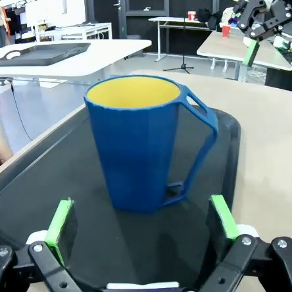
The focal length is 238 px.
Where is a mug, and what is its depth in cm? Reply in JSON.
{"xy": [140, 141], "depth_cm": 17.6}
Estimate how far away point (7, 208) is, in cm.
23.0
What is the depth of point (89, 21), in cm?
436.8
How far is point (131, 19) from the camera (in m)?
4.284
